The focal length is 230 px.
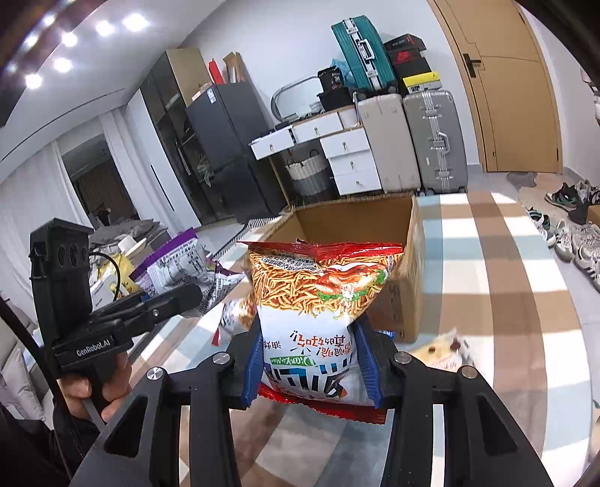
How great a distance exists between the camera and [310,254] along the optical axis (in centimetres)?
10.3

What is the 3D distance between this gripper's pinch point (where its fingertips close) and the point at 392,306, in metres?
0.09

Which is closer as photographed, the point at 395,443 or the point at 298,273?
the point at 395,443

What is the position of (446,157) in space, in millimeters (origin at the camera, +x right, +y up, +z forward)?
(979, 738, 1334)

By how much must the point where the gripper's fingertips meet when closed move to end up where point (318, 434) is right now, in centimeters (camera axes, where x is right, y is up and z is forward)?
(0.6, -12.5, 3.7)

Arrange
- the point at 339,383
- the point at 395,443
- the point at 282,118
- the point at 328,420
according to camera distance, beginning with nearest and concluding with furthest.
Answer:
the point at 395,443
the point at 339,383
the point at 328,420
the point at 282,118

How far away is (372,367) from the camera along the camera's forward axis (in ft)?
0.23

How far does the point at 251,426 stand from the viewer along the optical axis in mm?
188

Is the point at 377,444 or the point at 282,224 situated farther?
the point at 282,224

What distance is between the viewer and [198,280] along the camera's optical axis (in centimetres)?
15.4

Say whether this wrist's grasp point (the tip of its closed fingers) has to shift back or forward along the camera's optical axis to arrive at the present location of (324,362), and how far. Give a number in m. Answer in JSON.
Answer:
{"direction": "back", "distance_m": 0.044}

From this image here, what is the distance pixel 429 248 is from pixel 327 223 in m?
0.17

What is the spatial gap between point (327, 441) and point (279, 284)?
16.7 centimetres

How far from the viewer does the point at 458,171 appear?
136.0 centimetres

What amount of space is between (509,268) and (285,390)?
31.3 centimetres

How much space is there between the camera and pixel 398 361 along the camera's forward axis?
2.73 inches

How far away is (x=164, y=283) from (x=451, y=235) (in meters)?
0.39

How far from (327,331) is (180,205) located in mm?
3736

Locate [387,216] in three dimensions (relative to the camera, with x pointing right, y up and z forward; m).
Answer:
(0.106, 0.059, 0.304)

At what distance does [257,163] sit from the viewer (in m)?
2.18

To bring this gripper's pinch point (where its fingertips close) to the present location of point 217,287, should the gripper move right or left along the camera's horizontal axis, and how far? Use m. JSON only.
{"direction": "left", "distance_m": 0.073}

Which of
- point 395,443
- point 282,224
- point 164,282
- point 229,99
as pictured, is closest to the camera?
point 395,443

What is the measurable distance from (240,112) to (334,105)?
3.628ft

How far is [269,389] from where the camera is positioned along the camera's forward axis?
11.2cm

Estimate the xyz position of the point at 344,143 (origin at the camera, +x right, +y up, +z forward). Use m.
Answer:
(0.260, 0.907, 1.634)

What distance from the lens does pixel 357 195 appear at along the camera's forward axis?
1.96 metres

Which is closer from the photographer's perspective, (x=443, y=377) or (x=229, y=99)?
(x=443, y=377)
